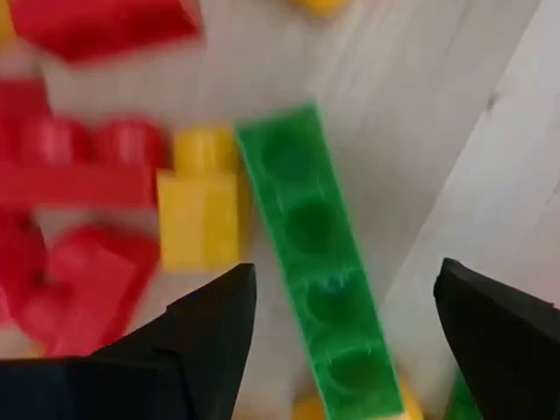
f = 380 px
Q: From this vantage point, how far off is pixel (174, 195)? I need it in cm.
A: roughly 15.0 centimetres
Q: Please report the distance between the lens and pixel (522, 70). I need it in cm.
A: roughly 16.2 centimetres
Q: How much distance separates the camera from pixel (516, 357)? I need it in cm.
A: roughly 6.4 centimetres
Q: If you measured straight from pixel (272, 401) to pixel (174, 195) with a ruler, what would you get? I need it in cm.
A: roughly 12.0 centimetres
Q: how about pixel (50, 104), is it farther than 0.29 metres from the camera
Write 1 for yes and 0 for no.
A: 0
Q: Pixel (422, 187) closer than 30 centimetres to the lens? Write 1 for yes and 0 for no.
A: 1
